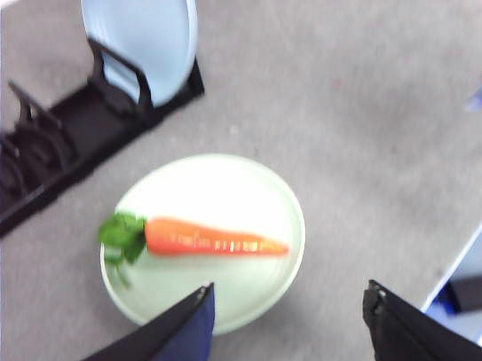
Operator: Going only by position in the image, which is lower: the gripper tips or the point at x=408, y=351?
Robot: the point at x=408, y=351
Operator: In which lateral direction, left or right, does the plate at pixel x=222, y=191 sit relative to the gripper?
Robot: left
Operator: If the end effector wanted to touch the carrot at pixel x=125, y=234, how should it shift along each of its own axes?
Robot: 15.8 centimetres to the left, 8.3 centimetres down, 24.9 centimetres forward
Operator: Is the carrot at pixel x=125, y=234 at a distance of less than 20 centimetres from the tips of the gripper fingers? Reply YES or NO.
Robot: NO
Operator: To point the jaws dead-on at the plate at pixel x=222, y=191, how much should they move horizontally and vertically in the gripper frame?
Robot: 7.8 centimetres to the left, 6.4 centimetres down
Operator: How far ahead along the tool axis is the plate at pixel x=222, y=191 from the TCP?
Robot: about 32.8 centimetres
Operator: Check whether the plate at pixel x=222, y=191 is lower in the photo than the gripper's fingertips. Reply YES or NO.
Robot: NO
